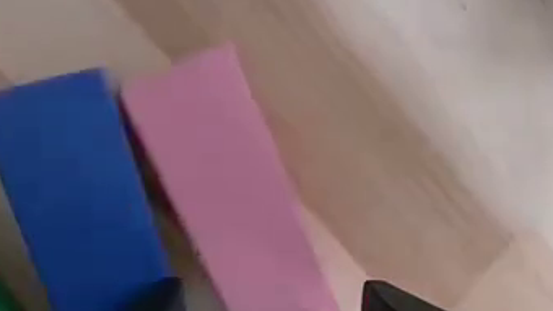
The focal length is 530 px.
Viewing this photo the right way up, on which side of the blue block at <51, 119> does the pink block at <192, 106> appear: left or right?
right
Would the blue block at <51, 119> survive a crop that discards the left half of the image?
no
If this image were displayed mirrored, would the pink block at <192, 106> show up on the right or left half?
right
